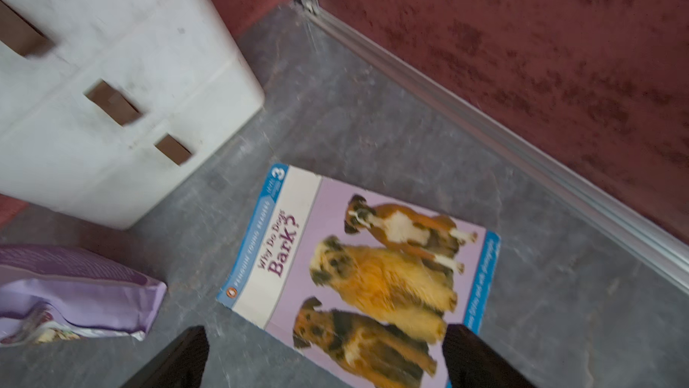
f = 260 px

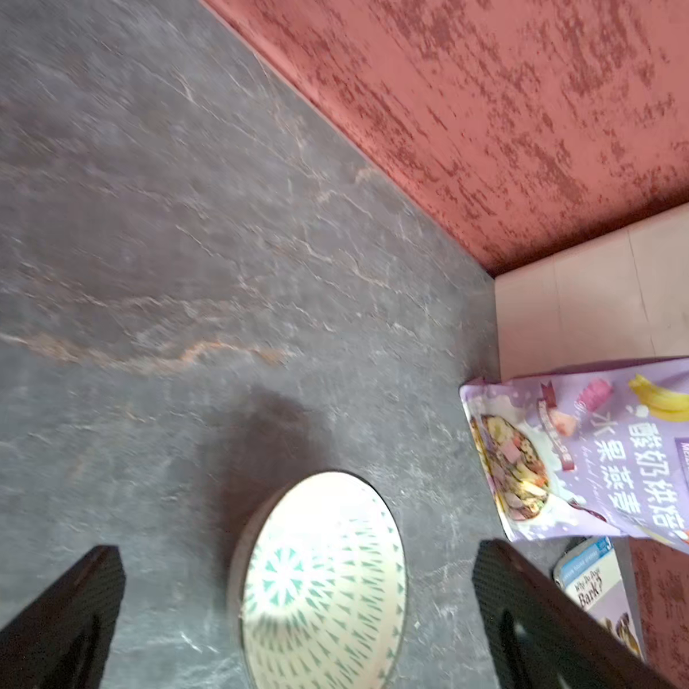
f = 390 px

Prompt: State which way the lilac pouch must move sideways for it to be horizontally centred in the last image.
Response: Left

